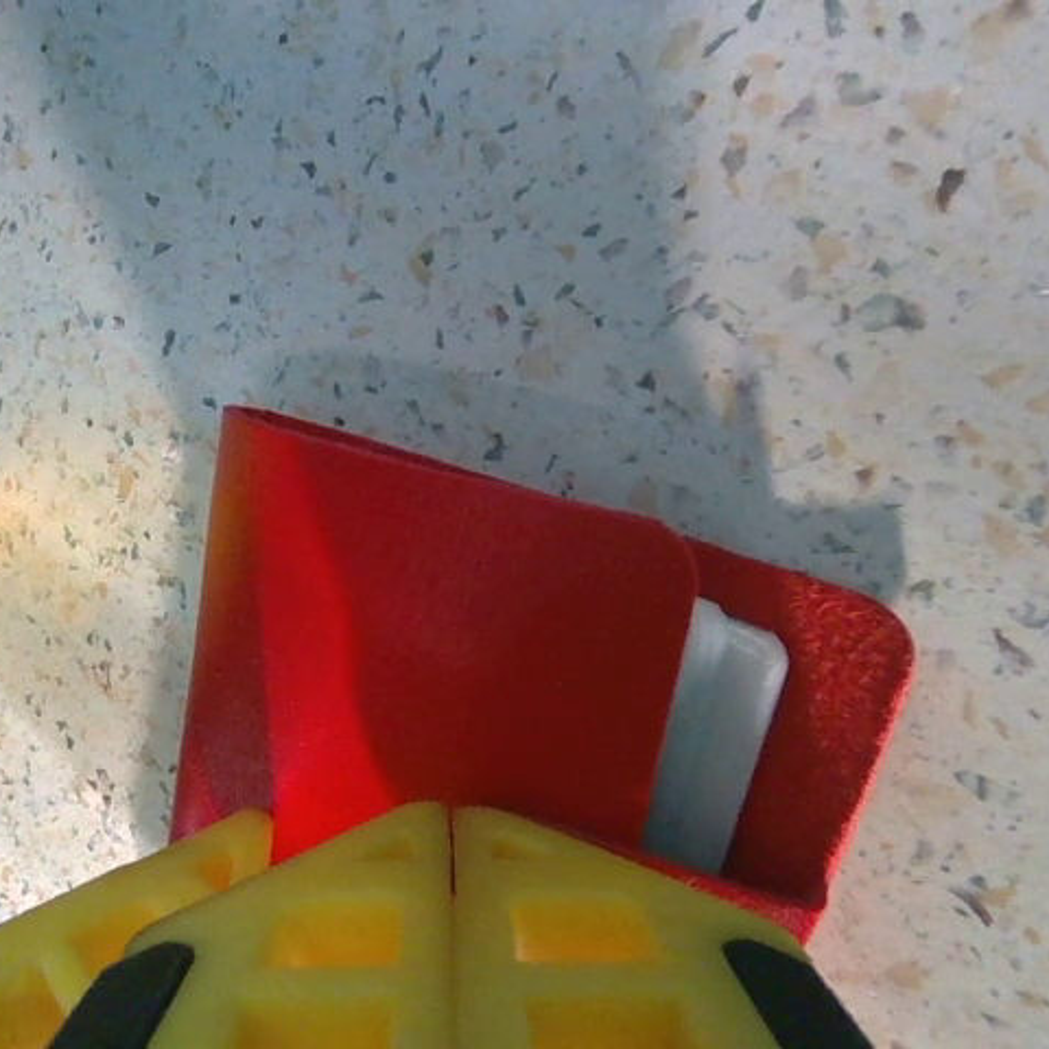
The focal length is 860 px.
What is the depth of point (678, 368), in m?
0.09
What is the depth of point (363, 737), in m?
0.10
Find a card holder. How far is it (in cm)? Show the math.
Position in the image: (440, 634)
Opposite edges: (199, 621), (884, 752)
Span in pixels = √((884 - 199)² + (752 - 621)²) = 697 px
Actual span ≈ 8.7 cm
Distance from the camera = focal length · actual span / span in pixels = 860 · 8.7 / 697 = 10.7 cm
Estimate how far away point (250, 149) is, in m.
0.12
